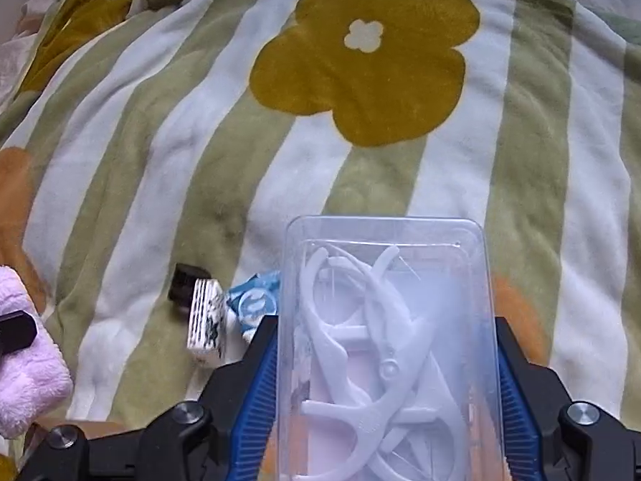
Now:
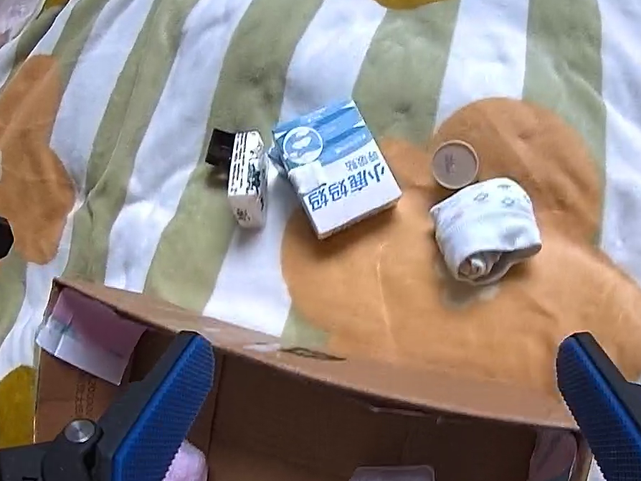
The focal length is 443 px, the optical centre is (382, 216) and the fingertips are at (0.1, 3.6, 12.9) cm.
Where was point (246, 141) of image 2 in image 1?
[205, 290]
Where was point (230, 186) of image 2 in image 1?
[189, 336]
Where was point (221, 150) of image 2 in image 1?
[183, 291]
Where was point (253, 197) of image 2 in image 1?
[210, 350]
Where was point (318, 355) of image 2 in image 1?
out of view
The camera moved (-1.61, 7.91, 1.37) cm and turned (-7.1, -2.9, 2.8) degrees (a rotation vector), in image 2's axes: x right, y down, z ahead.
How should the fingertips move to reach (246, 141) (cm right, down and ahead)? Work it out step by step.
Same point in image 1: (205, 290)
Lens distortion: too large to triangulate
Depth ≈ 31.3 cm
Right of the camera ≈ -10.1 cm
Down from the camera ≈ -5.6 cm
Offset = (right, down, depth) - fingertips = (-10.1, -5.6, 31.3) - (0.1, 3.6, 12.9) = (-10.2, -9.2, 18.4) cm
Between the fingers? no
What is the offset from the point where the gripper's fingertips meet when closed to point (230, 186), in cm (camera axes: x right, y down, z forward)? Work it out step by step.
Same point in image 1: (189, 336)
Lens distortion: too large to triangulate
Depth ≈ 29.7 cm
Right of the camera ≈ -10.7 cm
Down from the camera ≈ -2.1 cm
Offset = (right, down, depth) - fingertips = (-10.7, -2.1, 29.7) - (0.1, 3.6, 12.9) = (-10.8, -5.7, 16.8) cm
Between the fingers? no
